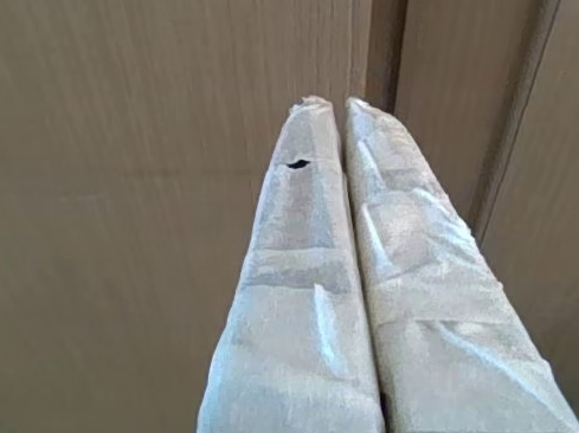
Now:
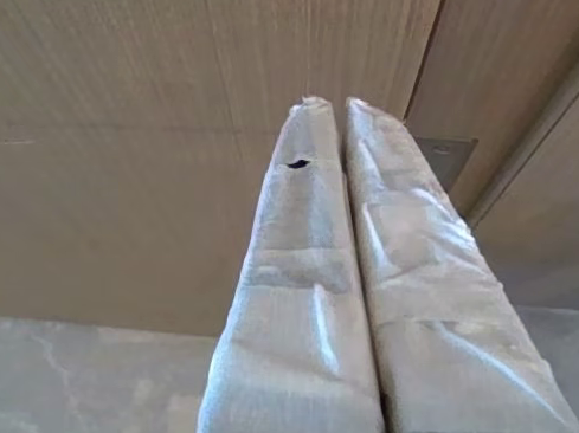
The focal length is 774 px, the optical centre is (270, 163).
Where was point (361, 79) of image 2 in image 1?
hidden
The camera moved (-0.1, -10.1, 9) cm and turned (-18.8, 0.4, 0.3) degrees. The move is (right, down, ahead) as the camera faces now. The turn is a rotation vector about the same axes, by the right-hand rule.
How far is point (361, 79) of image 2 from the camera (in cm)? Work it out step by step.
Match in image 1: hidden, so can't triangulate
Estimated depth: about 31.0 cm
